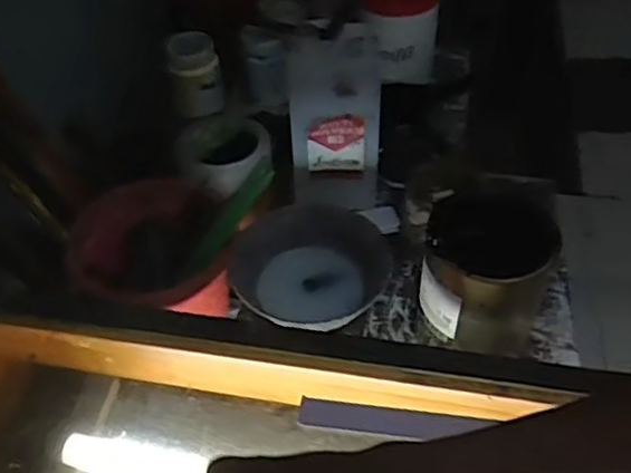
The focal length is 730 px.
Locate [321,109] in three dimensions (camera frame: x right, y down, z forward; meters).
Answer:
(0.006, -0.130, 0.746)

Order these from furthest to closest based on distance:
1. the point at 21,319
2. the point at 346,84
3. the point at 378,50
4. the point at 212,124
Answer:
the point at 378,50 > the point at 212,124 > the point at 346,84 > the point at 21,319

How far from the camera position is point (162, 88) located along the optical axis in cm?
132.7

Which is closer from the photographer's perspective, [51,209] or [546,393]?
[546,393]

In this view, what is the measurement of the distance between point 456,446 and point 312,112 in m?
0.46

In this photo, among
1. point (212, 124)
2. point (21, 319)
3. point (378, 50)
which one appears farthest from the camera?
point (378, 50)

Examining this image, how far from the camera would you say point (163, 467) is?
1.857 feet

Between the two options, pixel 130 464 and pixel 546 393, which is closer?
pixel 546 393

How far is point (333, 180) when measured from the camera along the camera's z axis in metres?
0.82

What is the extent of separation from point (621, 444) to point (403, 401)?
0.18 m

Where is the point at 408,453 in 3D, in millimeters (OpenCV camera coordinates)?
(46, 108, 363)

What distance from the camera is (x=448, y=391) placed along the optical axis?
0.52m

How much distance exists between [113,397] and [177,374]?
0.12 m

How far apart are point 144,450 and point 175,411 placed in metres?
0.07

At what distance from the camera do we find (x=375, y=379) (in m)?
0.52

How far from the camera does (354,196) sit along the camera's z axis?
0.84m

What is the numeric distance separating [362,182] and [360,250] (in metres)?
0.09

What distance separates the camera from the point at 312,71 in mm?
714

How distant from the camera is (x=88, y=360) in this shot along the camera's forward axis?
1.917 ft

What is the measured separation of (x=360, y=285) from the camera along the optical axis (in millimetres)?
764

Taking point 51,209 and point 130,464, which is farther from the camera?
point 51,209

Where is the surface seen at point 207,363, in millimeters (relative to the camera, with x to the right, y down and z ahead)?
(-81, 94, 538)

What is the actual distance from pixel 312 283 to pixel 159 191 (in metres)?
0.18
